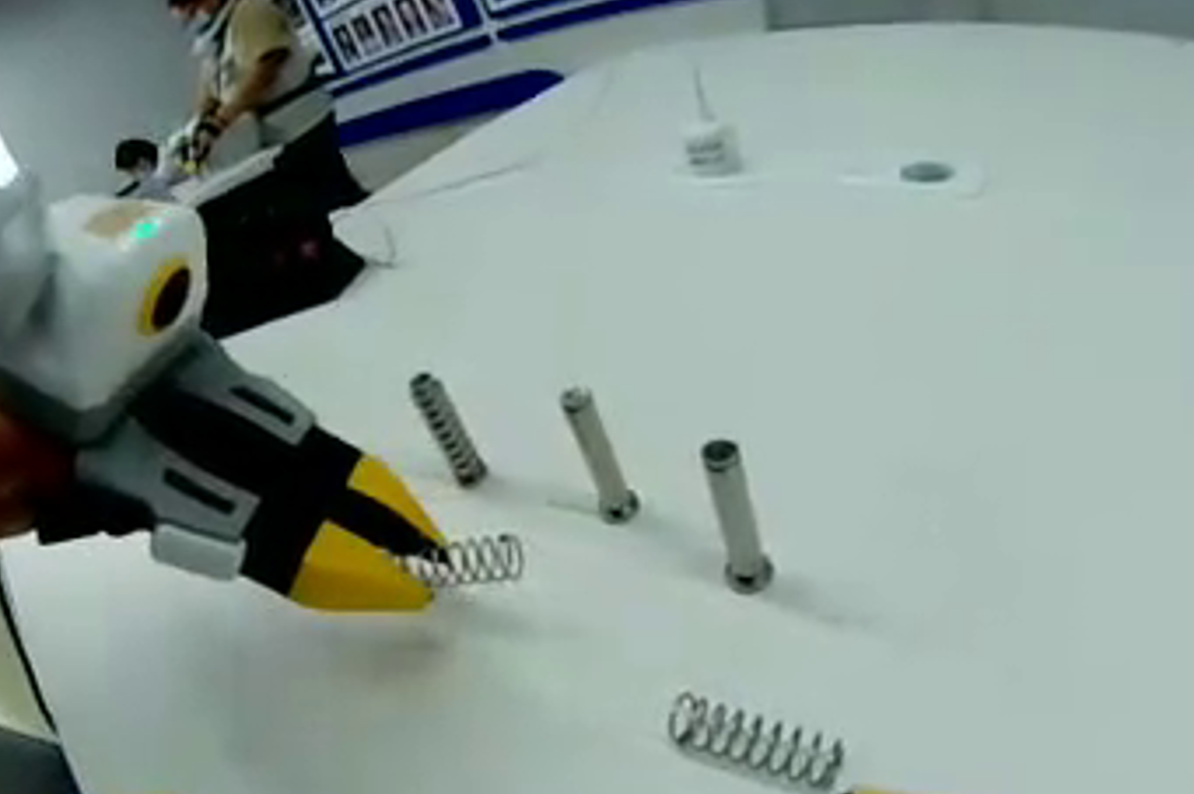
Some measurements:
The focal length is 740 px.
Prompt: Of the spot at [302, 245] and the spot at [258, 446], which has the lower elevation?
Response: The spot at [302, 245].

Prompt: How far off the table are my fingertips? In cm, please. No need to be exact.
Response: Approx. 8 centimetres.

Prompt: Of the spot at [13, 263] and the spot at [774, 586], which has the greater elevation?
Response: The spot at [13, 263].

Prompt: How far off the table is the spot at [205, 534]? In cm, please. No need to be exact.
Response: Approx. 9 centimetres.

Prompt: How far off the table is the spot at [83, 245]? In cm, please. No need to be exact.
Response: Approx. 18 centimetres.

